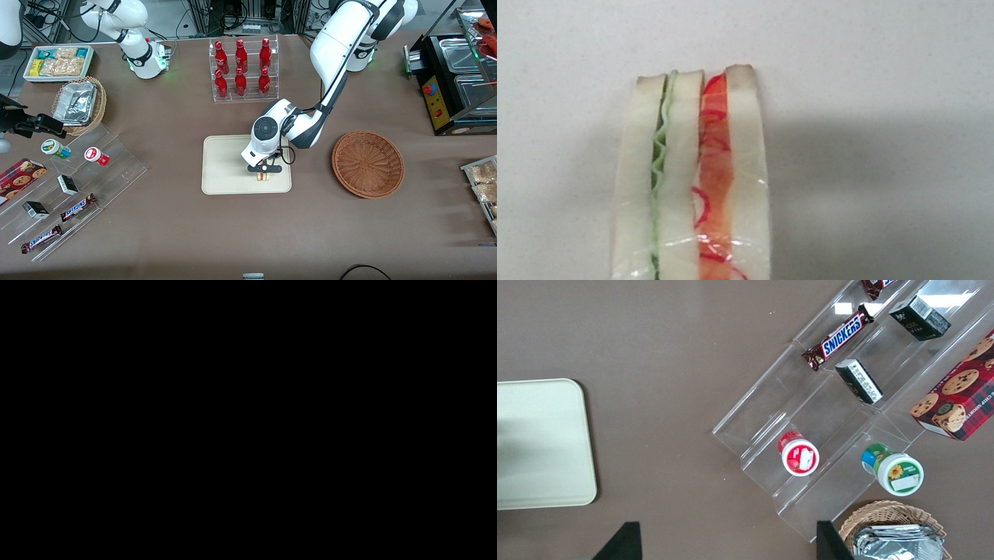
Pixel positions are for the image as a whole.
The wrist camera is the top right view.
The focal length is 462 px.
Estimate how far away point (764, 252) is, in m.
0.128
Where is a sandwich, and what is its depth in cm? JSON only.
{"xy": [689, 250], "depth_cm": 12.9}
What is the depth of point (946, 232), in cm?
20.1
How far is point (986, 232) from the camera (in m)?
0.201
